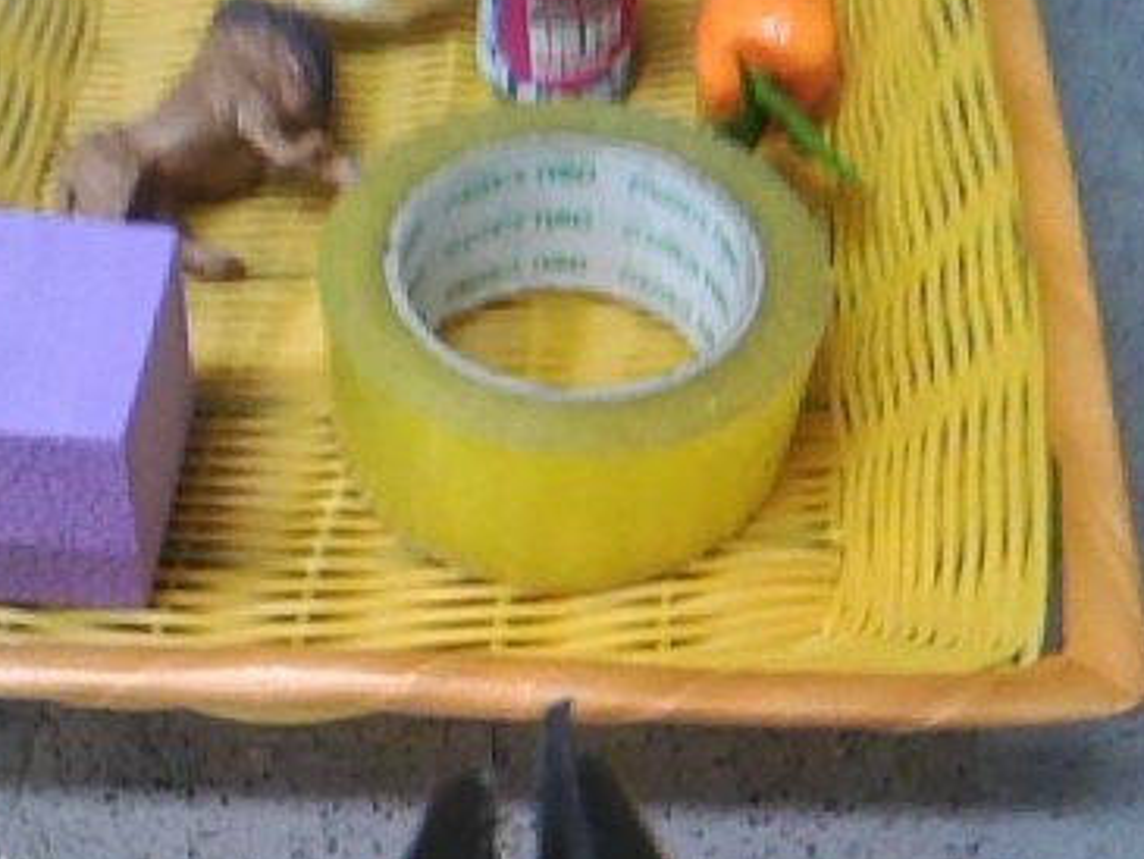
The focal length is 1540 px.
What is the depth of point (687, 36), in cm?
46.2
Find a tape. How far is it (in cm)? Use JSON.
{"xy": [528, 484], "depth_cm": 31.0}
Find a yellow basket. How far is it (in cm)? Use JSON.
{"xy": [932, 572], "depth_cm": 31.5}
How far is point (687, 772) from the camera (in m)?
0.32
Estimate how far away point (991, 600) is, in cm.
29.8
